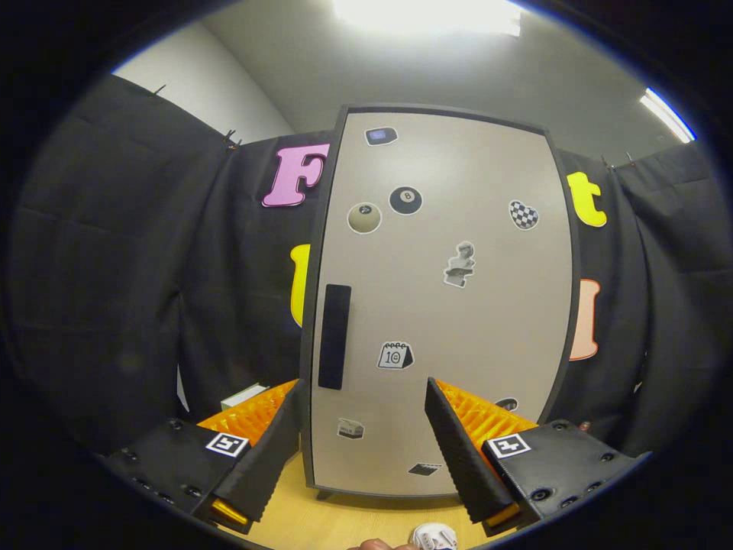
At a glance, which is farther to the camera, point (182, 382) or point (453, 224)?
point (182, 382)

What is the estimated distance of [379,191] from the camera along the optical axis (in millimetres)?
328

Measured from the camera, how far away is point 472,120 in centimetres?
32.0

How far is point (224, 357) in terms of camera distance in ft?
2.570

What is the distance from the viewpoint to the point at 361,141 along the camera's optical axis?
34.7 cm

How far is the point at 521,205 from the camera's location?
289mm

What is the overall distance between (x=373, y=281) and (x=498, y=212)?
20.0 centimetres

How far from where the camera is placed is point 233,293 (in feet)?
2.701

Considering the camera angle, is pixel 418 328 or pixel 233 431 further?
pixel 418 328

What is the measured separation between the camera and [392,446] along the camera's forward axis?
0.286 m

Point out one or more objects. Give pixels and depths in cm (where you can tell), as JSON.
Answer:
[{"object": "dark vertical handle", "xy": [334, 336], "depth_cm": 29.5}, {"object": "white shoe", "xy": [435, 537]}, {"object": "light wooden desk", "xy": [337, 526]}, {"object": "shoe cabinet", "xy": [439, 305], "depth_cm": 29.6}]

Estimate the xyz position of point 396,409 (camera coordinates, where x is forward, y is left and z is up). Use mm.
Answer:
(290, -39, -208)

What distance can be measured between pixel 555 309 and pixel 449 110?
1.339 ft

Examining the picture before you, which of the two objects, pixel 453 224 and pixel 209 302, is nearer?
pixel 453 224

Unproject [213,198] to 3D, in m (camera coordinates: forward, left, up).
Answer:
(0.918, 0.682, 0.394)

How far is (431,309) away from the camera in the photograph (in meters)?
0.297

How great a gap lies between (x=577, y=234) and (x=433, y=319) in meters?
0.263

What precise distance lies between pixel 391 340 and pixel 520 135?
1.424ft
